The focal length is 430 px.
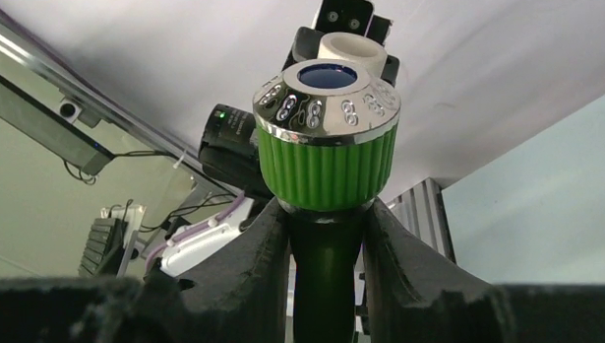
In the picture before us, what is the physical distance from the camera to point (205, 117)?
0.78m

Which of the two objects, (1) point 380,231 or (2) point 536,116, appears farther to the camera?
(2) point 536,116

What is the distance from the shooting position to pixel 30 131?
774 mm

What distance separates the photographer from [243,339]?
69mm

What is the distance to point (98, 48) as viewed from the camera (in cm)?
70.9

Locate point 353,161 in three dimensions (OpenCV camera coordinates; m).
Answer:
(0.012, -0.003, 0.099)

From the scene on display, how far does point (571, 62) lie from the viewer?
0.63 metres

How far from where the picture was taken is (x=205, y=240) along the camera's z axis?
1.601ft

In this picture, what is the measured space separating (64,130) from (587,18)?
795 mm

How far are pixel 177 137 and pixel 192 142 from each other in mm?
28

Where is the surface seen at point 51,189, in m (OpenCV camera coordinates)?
(-0.661, 0.047, 1.157)

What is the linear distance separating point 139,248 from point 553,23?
2.757ft

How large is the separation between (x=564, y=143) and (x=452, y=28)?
24.5 cm

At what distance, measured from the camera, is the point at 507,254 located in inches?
23.26

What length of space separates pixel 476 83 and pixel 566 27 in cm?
15.0

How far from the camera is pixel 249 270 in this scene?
3.35 inches

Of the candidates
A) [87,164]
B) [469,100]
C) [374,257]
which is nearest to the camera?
[374,257]

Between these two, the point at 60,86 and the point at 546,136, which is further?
the point at 60,86

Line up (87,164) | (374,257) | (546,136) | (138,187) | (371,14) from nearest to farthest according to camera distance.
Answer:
(374,257), (371,14), (546,136), (87,164), (138,187)

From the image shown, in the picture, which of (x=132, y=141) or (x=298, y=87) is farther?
(x=132, y=141)

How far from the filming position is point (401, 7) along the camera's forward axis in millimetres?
605

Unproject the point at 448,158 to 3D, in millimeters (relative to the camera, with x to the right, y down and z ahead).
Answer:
(274, -25, 781)

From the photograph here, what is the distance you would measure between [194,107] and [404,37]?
38.6 centimetres
